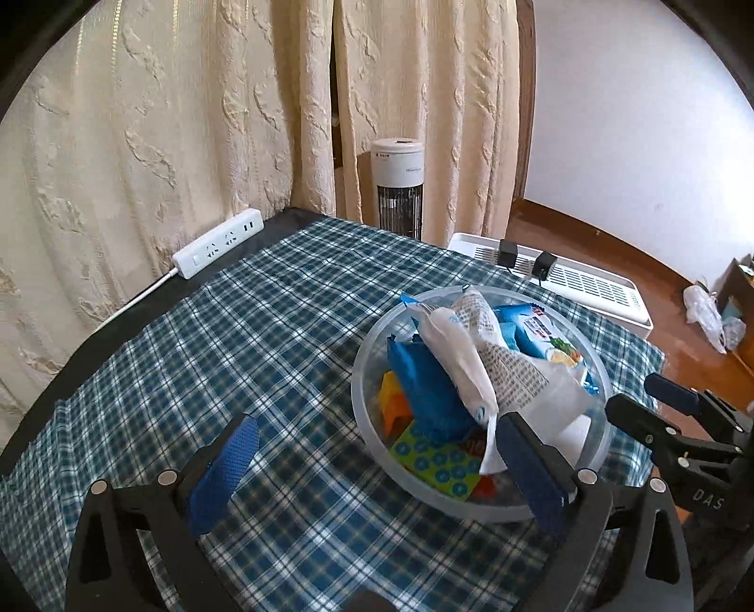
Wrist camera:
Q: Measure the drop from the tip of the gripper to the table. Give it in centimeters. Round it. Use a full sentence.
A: The tool tip's height over the table is 9 cm.
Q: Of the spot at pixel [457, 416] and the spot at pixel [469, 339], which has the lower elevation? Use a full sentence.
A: Of the spot at pixel [457, 416] and the spot at pixel [469, 339], the spot at pixel [457, 416] is lower.
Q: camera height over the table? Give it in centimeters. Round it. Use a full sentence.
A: The camera is 21 cm above the table.
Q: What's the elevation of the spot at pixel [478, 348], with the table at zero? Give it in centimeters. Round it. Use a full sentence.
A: The spot at pixel [478, 348] is 9 cm above the table.
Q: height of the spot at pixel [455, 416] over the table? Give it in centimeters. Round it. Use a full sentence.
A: The spot at pixel [455, 416] is 6 cm above the table.
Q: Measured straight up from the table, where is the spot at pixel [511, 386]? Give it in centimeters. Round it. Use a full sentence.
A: The spot at pixel [511, 386] is 9 cm above the table.
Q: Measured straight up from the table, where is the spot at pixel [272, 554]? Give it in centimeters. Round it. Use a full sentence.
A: Measured up from the table, the spot at pixel [272, 554] is at 0 cm.
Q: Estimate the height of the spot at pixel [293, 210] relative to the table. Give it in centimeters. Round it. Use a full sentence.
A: The spot at pixel [293, 210] is 0 cm above the table.
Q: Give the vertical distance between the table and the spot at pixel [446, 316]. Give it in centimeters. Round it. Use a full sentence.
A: Relative to the table, the height of the spot at pixel [446, 316] is 8 cm.
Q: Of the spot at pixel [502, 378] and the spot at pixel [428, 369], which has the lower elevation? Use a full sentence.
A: The one that's lower is the spot at pixel [428, 369].
